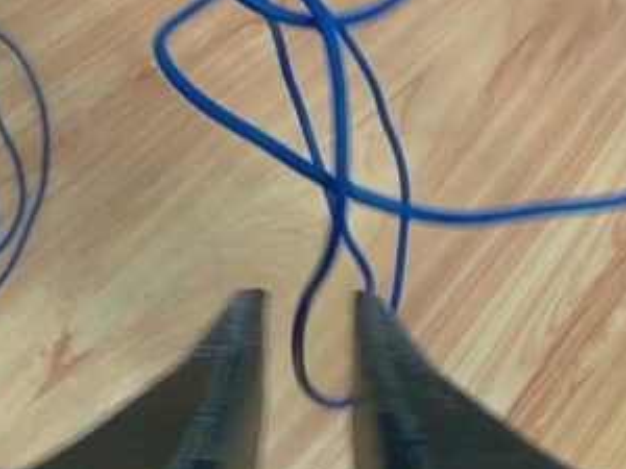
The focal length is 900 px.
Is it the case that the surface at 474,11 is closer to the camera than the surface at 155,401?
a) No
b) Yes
a)

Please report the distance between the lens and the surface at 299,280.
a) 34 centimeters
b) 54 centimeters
a)

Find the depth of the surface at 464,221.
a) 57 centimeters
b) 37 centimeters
b)

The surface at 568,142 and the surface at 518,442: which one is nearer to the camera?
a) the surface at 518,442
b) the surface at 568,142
a)

